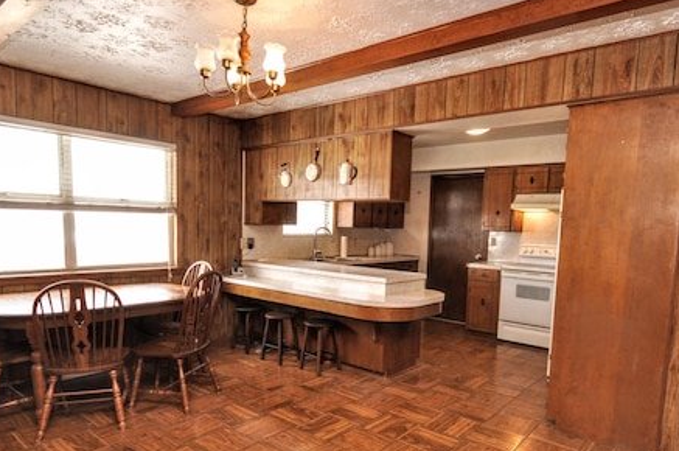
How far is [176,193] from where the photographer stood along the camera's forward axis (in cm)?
439

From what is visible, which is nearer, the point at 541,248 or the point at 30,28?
the point at 30,28

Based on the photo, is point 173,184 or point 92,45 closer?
point 92,45

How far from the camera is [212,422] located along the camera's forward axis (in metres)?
2.78

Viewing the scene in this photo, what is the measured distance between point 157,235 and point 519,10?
3534 mm

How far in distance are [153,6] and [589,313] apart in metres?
3.03

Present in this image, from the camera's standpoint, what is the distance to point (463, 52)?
2755mm

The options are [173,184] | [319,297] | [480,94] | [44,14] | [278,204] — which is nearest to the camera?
[44,14]

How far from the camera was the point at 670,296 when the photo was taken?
2.35 m

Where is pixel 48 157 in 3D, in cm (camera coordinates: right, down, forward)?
(-230, -52, 367)

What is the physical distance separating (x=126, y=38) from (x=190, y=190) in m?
1.86

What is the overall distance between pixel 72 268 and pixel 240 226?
1700 millimetres

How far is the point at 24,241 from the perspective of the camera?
3.53 metres

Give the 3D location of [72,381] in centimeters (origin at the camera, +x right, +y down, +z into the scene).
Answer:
(-215, 127, 353)

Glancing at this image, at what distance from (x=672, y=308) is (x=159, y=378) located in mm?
3559

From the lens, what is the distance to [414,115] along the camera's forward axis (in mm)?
3553

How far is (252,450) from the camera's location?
2425mm

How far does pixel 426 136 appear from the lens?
4.44 meters

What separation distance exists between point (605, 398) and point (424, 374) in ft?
4.98

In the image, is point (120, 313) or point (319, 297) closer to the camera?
point (120, 313)

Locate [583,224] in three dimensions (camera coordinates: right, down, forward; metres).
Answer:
(1.53, 0.00, 2.70)

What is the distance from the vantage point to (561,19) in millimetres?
2134

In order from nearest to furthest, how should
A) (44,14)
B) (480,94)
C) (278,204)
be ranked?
(44,14) → (480,94) → (278,204)
